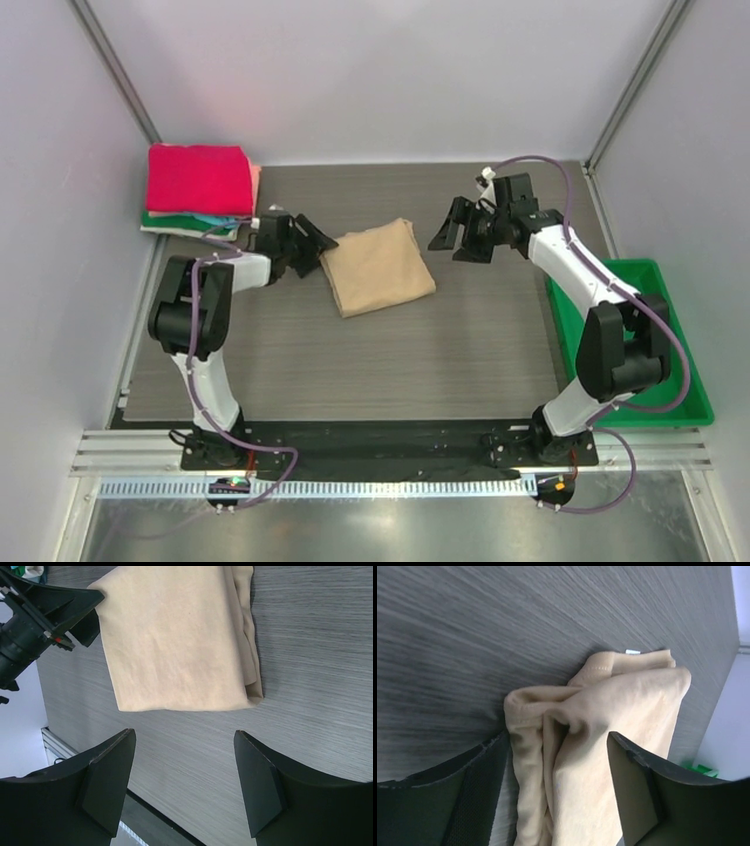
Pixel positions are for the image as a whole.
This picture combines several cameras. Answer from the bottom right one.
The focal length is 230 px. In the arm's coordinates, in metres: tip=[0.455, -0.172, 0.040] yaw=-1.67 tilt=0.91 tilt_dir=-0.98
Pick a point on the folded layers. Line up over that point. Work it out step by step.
Folded layers: pixel (557, 799)
Spot straight below the gripper: (558, 735)
Gap right in the picture ≈ -0.010 m
Gap up in the picture ≈ -0.039 m
Picture right, in the arm's axes = (cos(yaw), sin(yaw)) = (cos(-1.67), sin(-1.67)) = (-0.099, -0.995)
Picture up, in the arm's axes = (-sin(yaw), cos(yaw)) = (0.995, -0.099)
Move = gap right × picture right + gap up × picture up = -0.010 × (-0.099, -0.995) + (-0.039) × (0.995, -0.099) = (-0.038, 0.014) m
Goal = tip + move = (0.455, -0.172) + (-0.038, 0.014) = (0.417, -0.158) m
Length of the move = √((-0.038)² + 0.014²) = 0.040 m
Already lined up (within 0.02 m)? 0.040 ≥ 0.02, so no
